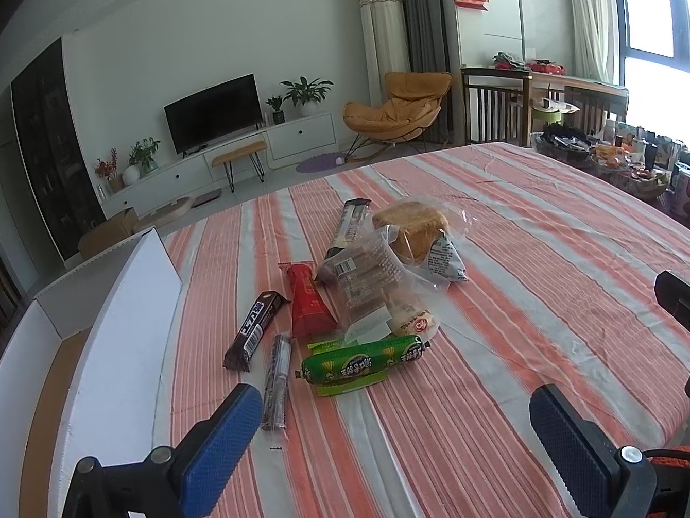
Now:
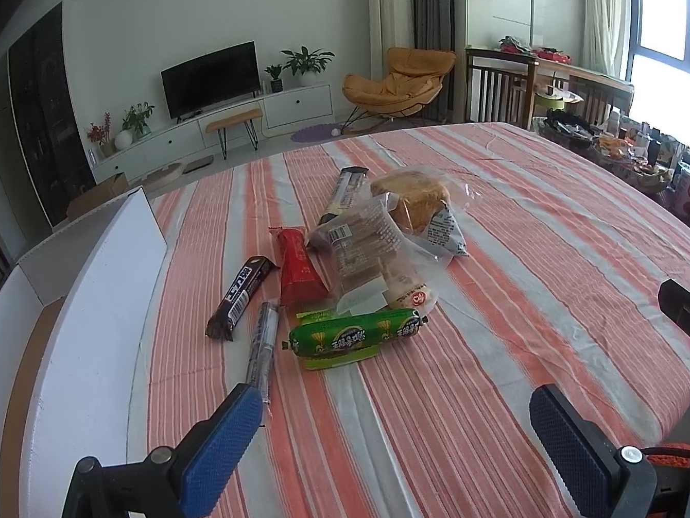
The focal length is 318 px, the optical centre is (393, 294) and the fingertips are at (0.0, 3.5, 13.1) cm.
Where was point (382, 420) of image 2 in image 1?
[391, 440]
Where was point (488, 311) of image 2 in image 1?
[489, 332]
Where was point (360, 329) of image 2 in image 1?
[366, 356]
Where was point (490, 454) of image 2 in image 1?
[493, 467]
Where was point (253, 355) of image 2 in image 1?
[269, 384]
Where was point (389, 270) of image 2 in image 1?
[391, 299]
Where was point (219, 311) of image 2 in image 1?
[235, 344]
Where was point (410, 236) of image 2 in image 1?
[411, 266]
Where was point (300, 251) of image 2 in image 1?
[309, 286]
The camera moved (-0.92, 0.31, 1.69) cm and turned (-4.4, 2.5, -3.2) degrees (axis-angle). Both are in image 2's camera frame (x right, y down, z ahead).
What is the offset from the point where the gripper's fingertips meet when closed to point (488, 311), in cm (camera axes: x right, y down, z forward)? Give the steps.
Same point in image 1: (489, 332)
Lens distortion: small
Corrected for the turn = (489, 332) rotated by (4.4, -2.5, 3.2) degrees = (472, 312)
Parallax in x = 472 - 488 = -16 px
Pixels from centre = 472 - 393 = 79 px
Depth = (focal length * move right - pixels from centre * move ahead) / parallax = (318 * (-0.92) - 79 * 1.69) / (-16) = (-292.56 - 133.51) / (-16) = -426.07 / (-16) = 26.6 cm
Right of the camera ≈ 8.2 cm
Down from the camera ≈ 1.4 cm
From the fingertips = (right, down, depth) - fingertips = (8.2, 1.4, 26.6) - (0.0, 3.5, 13.1) = (8.2, -2.1, 13.5) cm
Would closing now pinch that exact spot? no
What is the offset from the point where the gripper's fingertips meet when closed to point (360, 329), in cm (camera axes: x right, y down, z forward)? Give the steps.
Same point in image 1: (366, 356)
Lens distortion: small
Corrected for the turn = (366, 356) rotated by (4.4, -2.5, 3.2) degrees = (350, 329)
Parallax in x = 350 - 360 = -10 px
Pixels from centre = 350 - 393 = -43 px
Depth = (focal length * move right - pixels from centre * move ahead) / parallax = (318 * (-0.92) - (-43) * 1.69) / (-10) = (-292.56 - (-72.67)) / (-10) = -219.89 / (-10) = 22.0 cm
Right of the camera = (x - centre x) * depth / focal length = (360 - 393) * 22.0 / 318 = -2.3 cm
Down from the camera = (y - centre y) * depth / focal length = (329 - 294) * 22.0 / 318 = 2.4 cm
From the fingertips = (right, down, depth) - fingertips = (-2.3, 2.4, 22.0) - (0.0, 3.5, 13.1) = (-2.3, -1.1, 8.9) cm
Would closing now pinch that exact spot? no
